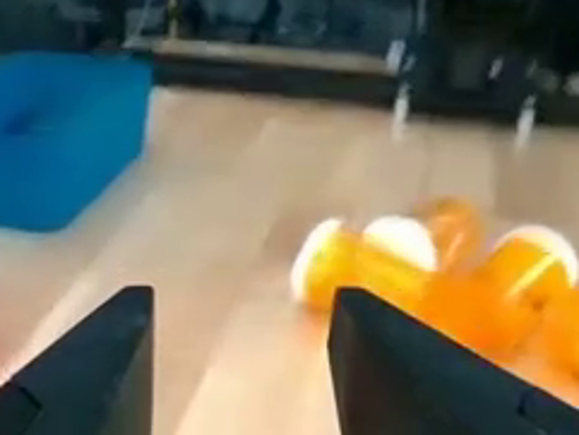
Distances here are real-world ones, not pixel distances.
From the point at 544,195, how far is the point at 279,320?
27.9cm

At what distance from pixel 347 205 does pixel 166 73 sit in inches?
12.87

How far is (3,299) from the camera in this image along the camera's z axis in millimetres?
427

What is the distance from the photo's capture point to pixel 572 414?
0.07 meters

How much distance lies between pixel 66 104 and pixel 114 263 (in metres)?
0.23

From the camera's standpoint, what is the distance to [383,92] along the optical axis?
0.78 meters

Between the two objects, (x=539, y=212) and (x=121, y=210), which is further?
(x=539, y=212)

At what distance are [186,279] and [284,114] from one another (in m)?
0.33

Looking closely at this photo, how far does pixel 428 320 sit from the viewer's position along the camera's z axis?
408mm

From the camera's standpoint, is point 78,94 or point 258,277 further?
point 78,94

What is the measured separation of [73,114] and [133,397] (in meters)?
0.60

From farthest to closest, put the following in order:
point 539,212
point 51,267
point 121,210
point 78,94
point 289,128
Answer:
point 289,128 → point 78,94 → point 539,212 → point 121,210 → point 51,267

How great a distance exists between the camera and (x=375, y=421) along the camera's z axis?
8.9cm

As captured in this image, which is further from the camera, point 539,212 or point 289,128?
point 289,128

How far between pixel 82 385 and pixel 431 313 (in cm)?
34.8

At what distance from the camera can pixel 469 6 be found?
0.71 metres

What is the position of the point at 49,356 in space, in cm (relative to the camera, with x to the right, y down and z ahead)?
(-2.5, 1.5, 7.9)

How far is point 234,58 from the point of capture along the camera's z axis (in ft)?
2.76

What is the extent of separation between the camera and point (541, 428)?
0.07 m

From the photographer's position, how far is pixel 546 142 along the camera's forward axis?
2.391 ft

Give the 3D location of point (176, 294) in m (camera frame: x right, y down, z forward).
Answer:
(-0.066, 0.044, 0.446)

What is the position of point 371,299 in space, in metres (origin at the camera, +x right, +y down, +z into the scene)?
(0.010, 0.010, 0.104)

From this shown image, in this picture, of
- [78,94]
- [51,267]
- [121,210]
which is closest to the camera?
[51,267]
